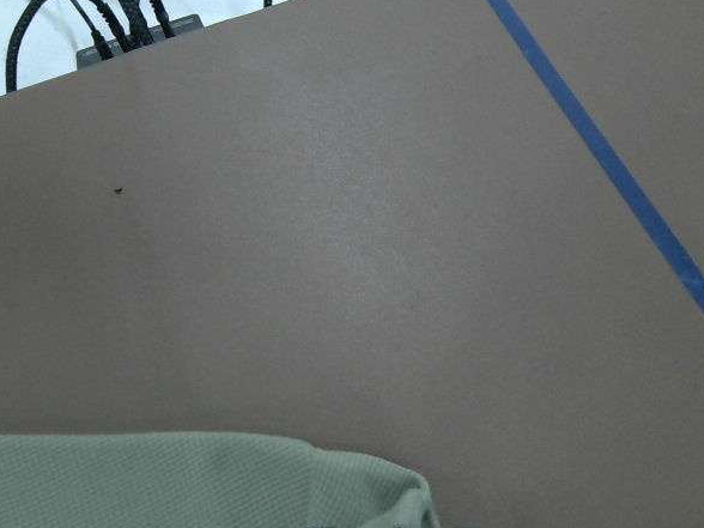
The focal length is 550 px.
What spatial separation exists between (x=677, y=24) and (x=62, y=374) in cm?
34.3

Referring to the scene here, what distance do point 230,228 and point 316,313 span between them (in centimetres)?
5.7

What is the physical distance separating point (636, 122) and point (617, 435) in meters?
0.149

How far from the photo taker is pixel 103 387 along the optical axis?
22.2cm

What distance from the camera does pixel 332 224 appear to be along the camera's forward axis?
0.249m

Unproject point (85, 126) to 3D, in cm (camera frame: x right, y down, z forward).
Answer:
(-13.2, -6.8, 27.3)

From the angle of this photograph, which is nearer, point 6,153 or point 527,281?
point 527,281

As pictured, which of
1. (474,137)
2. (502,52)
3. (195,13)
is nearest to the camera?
(474,137)

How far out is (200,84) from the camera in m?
0.282

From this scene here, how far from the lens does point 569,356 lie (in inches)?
8.82

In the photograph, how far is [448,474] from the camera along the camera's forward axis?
0.207m

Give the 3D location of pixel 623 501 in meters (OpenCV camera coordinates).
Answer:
(0.099, 0.087, 0.203)

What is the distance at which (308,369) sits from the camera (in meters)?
0.223

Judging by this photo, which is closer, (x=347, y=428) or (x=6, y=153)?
(x=347, y=428)

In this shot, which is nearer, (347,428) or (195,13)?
(347,428)

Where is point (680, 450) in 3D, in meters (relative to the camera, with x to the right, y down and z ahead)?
(0.124, 0.070, 0.209)

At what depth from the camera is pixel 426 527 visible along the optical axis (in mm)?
188

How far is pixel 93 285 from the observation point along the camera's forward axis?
23.9 centimetres

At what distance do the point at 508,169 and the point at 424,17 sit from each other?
0.102 metres

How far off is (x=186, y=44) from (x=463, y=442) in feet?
0.787

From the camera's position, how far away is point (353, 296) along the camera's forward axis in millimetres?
236

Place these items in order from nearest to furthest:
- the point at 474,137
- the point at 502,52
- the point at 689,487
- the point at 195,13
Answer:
the point at 689,487 → the point at 474,137 → the point at 502,52 → the point at 195,13

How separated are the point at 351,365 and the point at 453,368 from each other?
0.134ft
